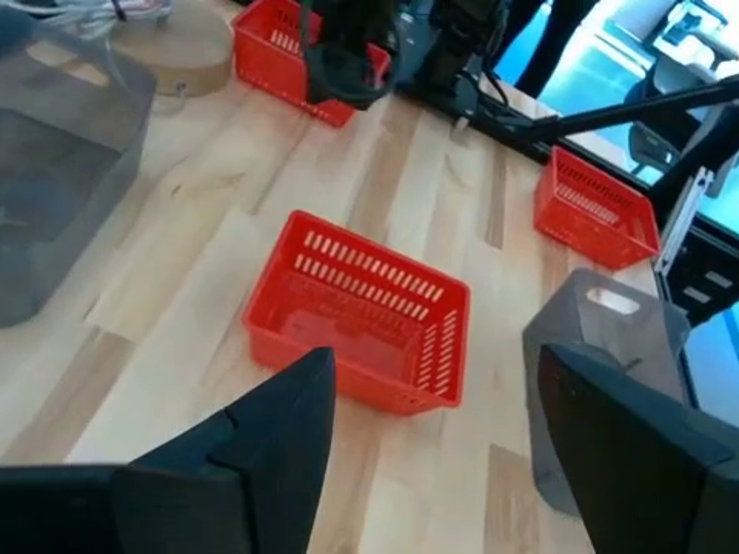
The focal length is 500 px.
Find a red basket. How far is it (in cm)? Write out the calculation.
Location: (596, 223)
Edges: (539, 182), (658, 249)
Size in the image = √((658 - 539)² + (249 - 182)²) = 137 px
Real size ≈ 17.1 cm
Depth = focal length · real size / size in the image = 500 · 17.1 / 137 = 62.4 cm
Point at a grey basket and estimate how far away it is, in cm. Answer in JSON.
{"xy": [638, 336], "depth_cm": 50.4}
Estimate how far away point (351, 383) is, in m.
0.334
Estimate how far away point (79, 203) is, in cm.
36.1
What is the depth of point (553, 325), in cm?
43.5
